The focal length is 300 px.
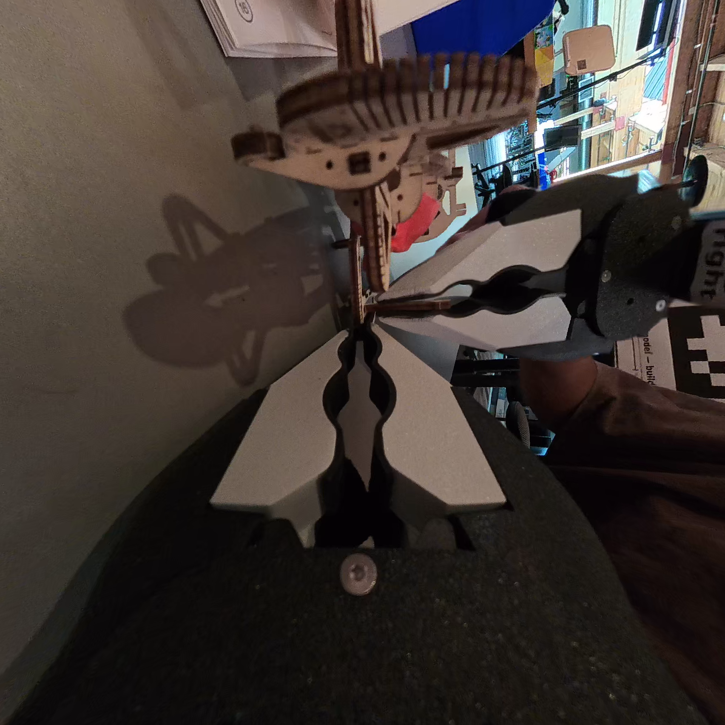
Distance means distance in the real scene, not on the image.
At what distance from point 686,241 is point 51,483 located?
0.26 m

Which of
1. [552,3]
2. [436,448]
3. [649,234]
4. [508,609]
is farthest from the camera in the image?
[552,3]

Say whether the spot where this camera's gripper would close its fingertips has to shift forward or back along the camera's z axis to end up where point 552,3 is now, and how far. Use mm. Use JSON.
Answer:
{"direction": "forward", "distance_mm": 64}

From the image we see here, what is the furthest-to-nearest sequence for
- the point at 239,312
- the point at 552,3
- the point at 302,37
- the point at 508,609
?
the point at 552,3
the point at 302,37
the point at 239,312
the point at 508,609

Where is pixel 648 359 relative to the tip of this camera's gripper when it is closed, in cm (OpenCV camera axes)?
(45.3, 1.0, 33.0)

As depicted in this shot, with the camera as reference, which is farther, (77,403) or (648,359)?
(648,359)

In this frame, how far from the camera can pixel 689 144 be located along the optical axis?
446.0 centimetres

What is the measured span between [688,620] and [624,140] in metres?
6.94

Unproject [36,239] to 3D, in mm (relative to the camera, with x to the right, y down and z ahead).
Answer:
(-65, -24, 61)

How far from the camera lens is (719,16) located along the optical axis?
402.6 centimetres

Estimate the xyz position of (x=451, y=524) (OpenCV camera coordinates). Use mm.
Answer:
(18, 33, 62)

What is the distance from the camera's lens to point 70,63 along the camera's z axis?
2.61 inches

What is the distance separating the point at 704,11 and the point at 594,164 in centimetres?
182.9

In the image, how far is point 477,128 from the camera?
0.204 feet

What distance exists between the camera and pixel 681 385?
45.3cm

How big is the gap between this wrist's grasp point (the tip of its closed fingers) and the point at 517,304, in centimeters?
8.1

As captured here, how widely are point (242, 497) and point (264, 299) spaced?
7.0 centimetres

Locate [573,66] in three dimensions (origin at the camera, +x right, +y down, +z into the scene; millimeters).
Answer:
(1150, -1619, 1662)

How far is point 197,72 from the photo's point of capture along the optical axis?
0.09 meters

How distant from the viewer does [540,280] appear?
162mm

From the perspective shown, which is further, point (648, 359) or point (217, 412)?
point (648, 359)

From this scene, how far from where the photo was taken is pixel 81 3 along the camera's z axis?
0.224ft

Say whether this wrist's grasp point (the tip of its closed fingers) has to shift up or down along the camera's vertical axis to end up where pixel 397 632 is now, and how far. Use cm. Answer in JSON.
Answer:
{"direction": "down", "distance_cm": 5.3}

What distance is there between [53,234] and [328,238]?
101 millimetres

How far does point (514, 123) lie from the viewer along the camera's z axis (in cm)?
6.2

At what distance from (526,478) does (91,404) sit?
99 mm

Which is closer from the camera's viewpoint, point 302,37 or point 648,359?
point 302,37
